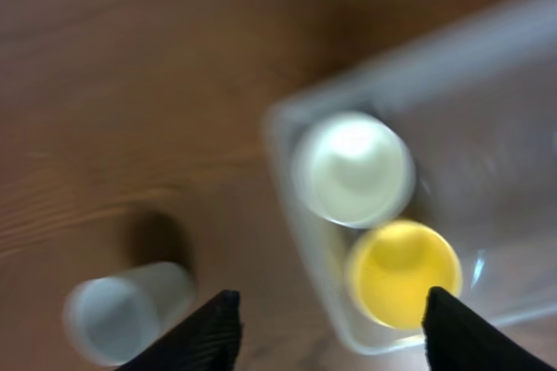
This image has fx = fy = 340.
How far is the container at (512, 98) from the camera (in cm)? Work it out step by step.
True size ≈ 27.4 cm
Edge pixels: (448, 29), (517, 321)
Apparent size = √((517 - 448)² + (321 - 29)²) = 300 px
Depth = focal length · true size / apparent size = 340 · 27.4 / 300 = 31.1 cm
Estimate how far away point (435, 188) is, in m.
0.310
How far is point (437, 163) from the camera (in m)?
0.308
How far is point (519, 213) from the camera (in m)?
0.301
